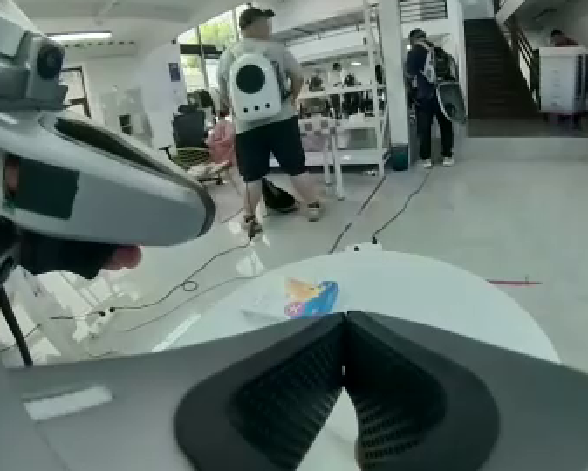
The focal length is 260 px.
Q1. I'm checking: the point at (159,321) further than 0.8m from the camera? (yes/no)
A1. yes

Q2. I'm checking: the point at (337,27) further than 2m from the camera? (yes/no)
A2. yes

Q3. I'm checking: the point at (124,124) further than 2.9m from the camera? (yes/no)
A3. yes

